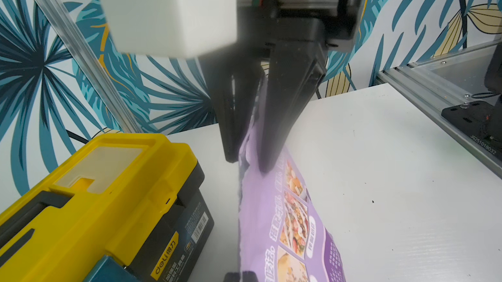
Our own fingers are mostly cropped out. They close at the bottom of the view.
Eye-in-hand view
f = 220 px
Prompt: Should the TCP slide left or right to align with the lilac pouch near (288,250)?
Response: Right

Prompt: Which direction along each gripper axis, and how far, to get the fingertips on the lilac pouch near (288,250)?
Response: Right by 1.2in, down by 0.9in and forward by 1.3in

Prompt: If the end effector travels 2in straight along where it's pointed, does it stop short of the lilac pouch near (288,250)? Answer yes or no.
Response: No

